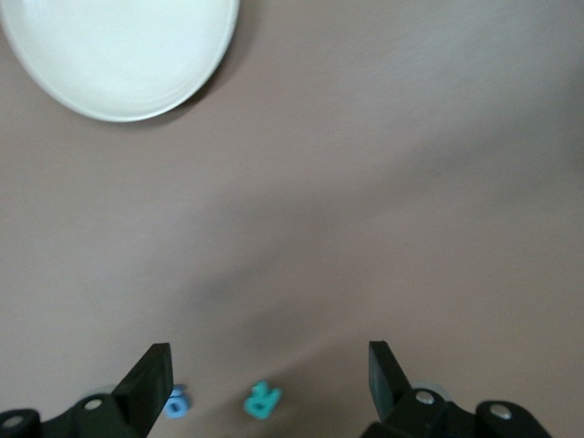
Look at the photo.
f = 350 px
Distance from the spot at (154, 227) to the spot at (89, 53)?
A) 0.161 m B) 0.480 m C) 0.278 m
A) 0.161 m
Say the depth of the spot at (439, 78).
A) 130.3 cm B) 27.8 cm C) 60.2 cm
B) 27.8 cm
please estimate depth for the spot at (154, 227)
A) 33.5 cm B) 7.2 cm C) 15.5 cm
A) 33.5 cm
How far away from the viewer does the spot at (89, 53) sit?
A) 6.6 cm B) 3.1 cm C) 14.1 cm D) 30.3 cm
D) 30.3 cm
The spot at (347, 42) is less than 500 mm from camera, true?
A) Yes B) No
A) Yes
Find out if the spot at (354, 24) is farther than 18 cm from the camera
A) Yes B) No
A) Yes
